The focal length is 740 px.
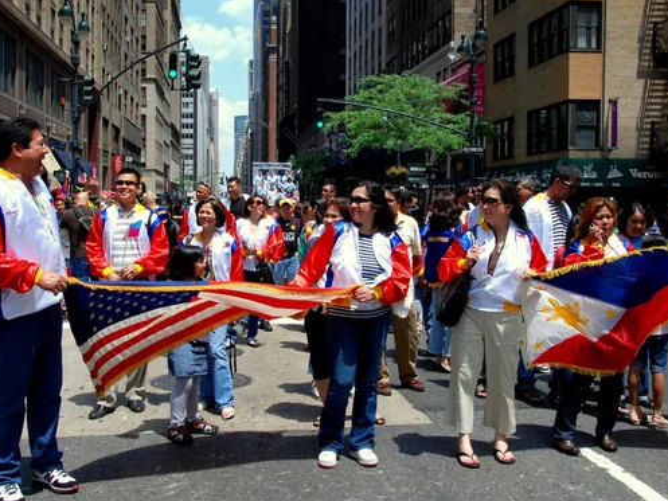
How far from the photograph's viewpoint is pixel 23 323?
4.31 metres

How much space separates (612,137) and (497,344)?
26.1m

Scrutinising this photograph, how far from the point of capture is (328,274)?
5266 mm

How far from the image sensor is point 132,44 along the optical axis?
74451 mm

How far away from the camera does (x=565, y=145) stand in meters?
29.1

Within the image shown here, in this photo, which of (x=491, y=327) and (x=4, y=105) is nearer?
(x=491, y=327)

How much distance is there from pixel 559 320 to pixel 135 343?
9.87ft

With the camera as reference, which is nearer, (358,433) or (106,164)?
(358,433)

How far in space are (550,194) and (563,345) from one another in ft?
6.54

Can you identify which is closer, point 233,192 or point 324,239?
point 324,239

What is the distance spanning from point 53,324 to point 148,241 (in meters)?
2.04

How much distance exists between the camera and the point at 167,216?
6.87 meters

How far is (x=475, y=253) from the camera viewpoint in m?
5.11

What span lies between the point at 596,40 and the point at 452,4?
1514 cm

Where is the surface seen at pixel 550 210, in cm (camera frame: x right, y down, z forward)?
(200, -37, 691)

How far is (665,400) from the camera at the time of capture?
7.38 m

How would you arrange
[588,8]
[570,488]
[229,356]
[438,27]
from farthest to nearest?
[438,27], [588,8], [229,356], [570,488]

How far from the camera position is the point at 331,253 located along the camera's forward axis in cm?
524

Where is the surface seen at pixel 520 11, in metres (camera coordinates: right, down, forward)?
(8.18, -10.49, 32.74)

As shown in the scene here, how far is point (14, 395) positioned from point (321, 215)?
512 cm

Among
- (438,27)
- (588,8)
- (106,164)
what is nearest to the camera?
(588,8)

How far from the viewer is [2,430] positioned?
427cm

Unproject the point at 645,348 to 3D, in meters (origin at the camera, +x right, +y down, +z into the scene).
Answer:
(2.64, 0.83, 6.35)
